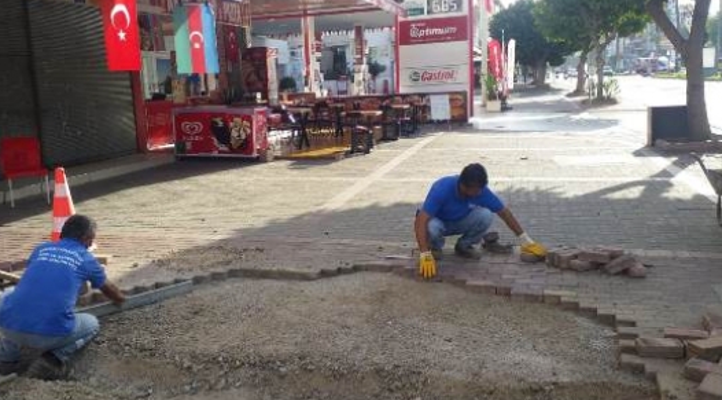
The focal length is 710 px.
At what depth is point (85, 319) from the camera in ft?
15.4

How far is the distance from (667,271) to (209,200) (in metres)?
6.49

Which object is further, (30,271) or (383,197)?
(383,197)

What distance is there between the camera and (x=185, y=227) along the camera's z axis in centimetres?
846

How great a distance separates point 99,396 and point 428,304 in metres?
2.35

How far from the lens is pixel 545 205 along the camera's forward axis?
9.03 metres

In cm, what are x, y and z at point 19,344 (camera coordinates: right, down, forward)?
(-209, 88, 431)

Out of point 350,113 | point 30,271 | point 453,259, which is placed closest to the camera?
point 30,271

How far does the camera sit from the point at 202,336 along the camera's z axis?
15.9 feet

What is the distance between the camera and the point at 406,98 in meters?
21.4

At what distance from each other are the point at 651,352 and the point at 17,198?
9.63m

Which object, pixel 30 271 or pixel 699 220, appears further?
pixel 699 220

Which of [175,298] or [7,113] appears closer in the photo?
[175,298]

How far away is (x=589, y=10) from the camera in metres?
34.9

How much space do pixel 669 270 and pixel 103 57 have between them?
477 inches

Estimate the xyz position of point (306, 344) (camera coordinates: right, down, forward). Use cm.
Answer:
(-35, 92, 458)

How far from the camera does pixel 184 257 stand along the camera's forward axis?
6860 millimetres

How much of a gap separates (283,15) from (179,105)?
8.74m

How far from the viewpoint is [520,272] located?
600 centimetres

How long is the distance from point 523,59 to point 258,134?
153 ft

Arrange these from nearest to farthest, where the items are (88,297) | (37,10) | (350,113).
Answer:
(88,297)
(37,10)
(350,113)

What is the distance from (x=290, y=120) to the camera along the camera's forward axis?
54.3ft

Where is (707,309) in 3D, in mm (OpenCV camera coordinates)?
(2389, 757, 5041)
